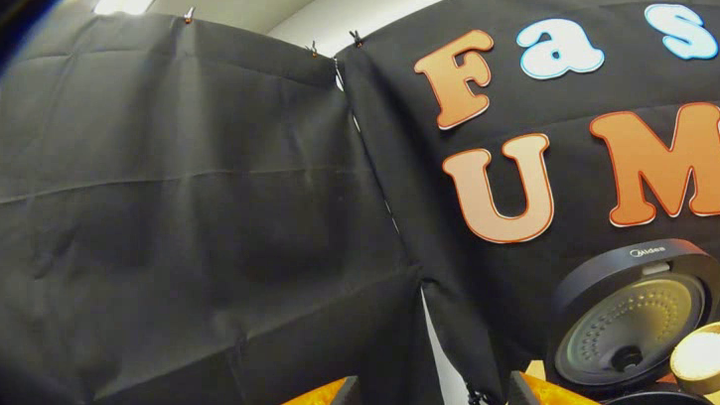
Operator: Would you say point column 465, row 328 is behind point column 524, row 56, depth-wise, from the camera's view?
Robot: Yep.
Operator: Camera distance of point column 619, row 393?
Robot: Its depth is about 25.1 cm.
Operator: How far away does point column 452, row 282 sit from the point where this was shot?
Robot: The depth is 99.3 cm.
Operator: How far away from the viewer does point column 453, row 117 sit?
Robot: Roughly 89.1 cm from the viewpoint.
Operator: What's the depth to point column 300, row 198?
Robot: I'd estimate 81.7 cm.
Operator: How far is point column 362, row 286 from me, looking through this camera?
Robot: The depth is 86.5 cm.
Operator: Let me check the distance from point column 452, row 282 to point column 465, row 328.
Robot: approx 20.1 cm
